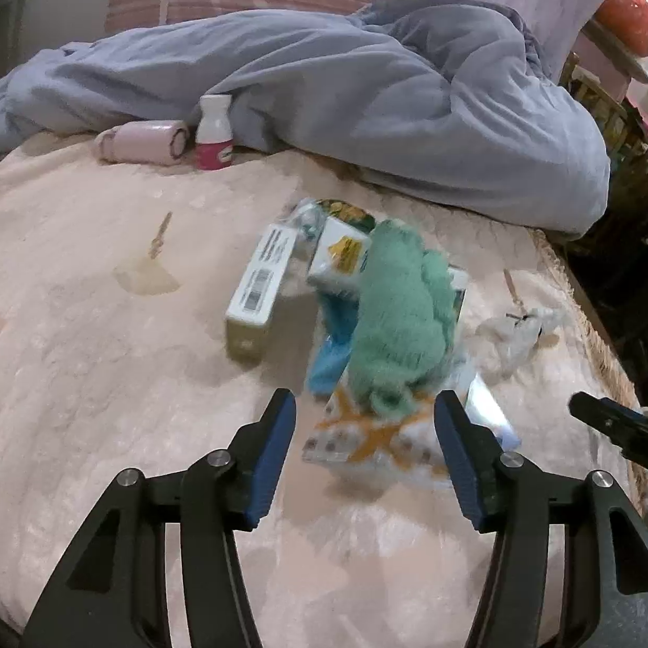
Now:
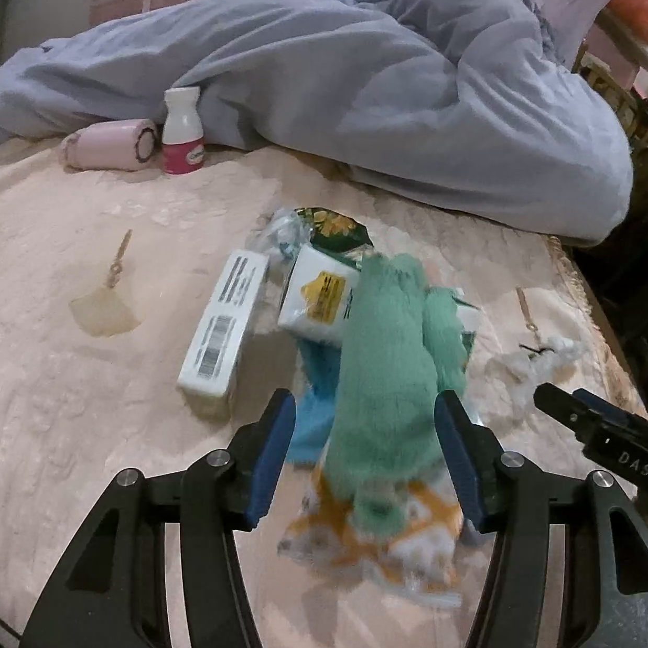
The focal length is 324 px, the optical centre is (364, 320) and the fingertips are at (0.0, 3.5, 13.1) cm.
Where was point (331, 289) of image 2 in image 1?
[351, 249]
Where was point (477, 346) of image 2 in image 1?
[469, 312]
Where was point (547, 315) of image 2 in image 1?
[532, 293]
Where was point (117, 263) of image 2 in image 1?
[158, 238]
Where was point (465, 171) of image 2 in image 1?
[460, 170]
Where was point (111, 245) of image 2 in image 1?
[152, 224]
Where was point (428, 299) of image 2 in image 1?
[425, 257]
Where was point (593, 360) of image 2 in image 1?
[575, 334]
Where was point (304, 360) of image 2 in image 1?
[325, 315]
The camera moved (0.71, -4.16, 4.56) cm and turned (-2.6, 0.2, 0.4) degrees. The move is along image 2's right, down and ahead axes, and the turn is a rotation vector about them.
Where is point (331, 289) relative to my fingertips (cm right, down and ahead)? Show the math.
Same point in image 1: (351, 249)
Lens distortion: small
Corrected for the turn = (351, 249) rotated by (2.6, -0.2, -0.4) degrees = (349, 234)
Shift in y = 234 - 289 = -55 px
Pixels from centre = 234 - 320 = -86 px
Depth = (focal length × move down - pixels from centre × move ahead) / shift = (324 × (-4.16) - (-86) × 4.56) / (-55) = (-1347.84 - (-392.16)) / (-55) = -955.68 / (-55) = 17.4 cm
Right of the camera = (x - centre x) × depth / focal length = (331 - 364) × 17.4 / 324 = -1.8 cm
Down from the camera = (y - centre y) × depth / focal length = (289 - 320) × 17.4 / 324 = -1.7 cm
From the fingertips = (right, down, depth) - fingertips = (-1.8, -1.7, 17.4) - (0.0, 3.5, 13.1) = (-1.8, -5.2, 4.3) cm
Would the fingertips close on that exact spot? no
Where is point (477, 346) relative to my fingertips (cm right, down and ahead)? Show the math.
Same point in image 1: (469, 312)
Lens distortion: small
Corrected for the turn = (469, 312) rotated by (2.6, -0.2, -0.4) degrees = (468, 297)
Shift in y = 297 - 346 = -49 px
Pixels from centre = 297 - 320 = -23 px
Depth = (focal length × move down - pixels from centre × move ahead) / shift = (324 × (-4.16) - (-23) × 4.56) / (-49) = (-1347.84 - (-104.88)) / (-49) = -1242.96 / (-49) = 25.4 cm
Right of the camera ≈ 9.3 cm
Down from the camera ≈ 2.1 cm
From the fingertips = (right, down, depth) - fingertips = (9.3, 2.1, 25.4) - (0.0, 3.5, 13.1) = (9.3, -1.4, 12.3) cm
Would the fingertips close on that exact spot? no
